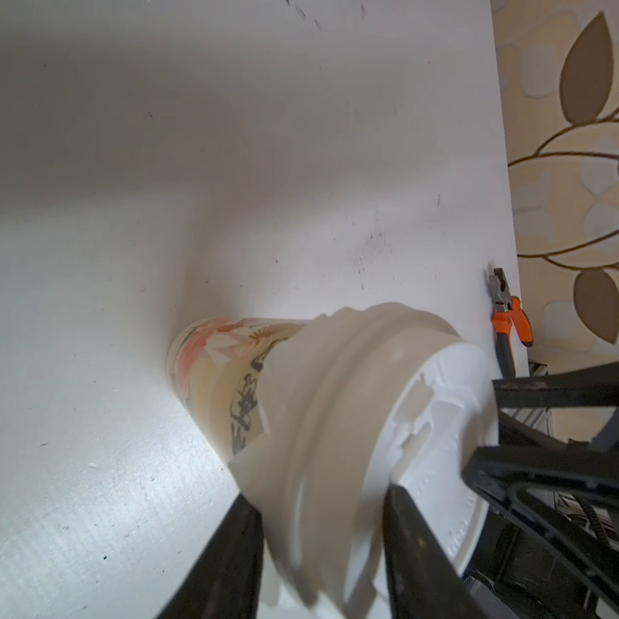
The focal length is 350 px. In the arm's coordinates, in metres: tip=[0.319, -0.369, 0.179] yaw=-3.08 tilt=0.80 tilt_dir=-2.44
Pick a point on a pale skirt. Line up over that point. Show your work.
Pale skirt: pixel (258, 483)
Where the gripper would land: (323, 504)
Offset right in the picture ≈ -0.018 m
Offset up in the picture ≈ 0.008 m
Picture right, in the arm's axes = (cos(yaw), sin(yaw)) = (cos(-3.08), sin(-3.08)) = (-0.998, -0.062)
Picture up, in the arm's axes = (-sin(yaw), cos(yaw)) = (0.062, -0.998)
Move = offset right · picture right + offset up · picture up = -0.018 · (-0.998, -0.062) + 0.008 · (0.062, -0.998) = (0.018, -0.007) m
Target = tip + move = (0.319, -0.369) + (0.018, -0.007) = (0.337, -0.376) m
Distance to move = √(0.018² + (-0.007)²) = 0.019 m
Lined up already (within 0.02 m)? 0.019 < 0.02, so yes
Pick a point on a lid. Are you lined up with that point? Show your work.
Lid: pixel (364, 408)
Where the gripper would land: (323, 504)
Offset right in the picture ≈ 0.001 m
Offset up in the picture ≈ 0.028 m
Picture right, in the arm's axes = (cos(yaw), sin(yaw)) = (cos(-3.08), sin(-3.08)) = (-0.998, -0.062)
Picture up, in the arm's axes = (-sin(yaw), cos(yaw)) = (0.062, -0.998)
Move = offset right · picture right + offset up · picture up = 0.001 · (-0.998, -0.062) + 0.028 · (0.062, -0.998) = (0.001, -0.028) m
Target = tip + move = (0.319, -0.369) + (0.001, -0.028) = (0.320, -0.397) m
Distance to move = √(0.001² + (-0.028)²) = 0.028 m
Lined up (within 0.02 m)? 0.028 ≥ 0.02, so no
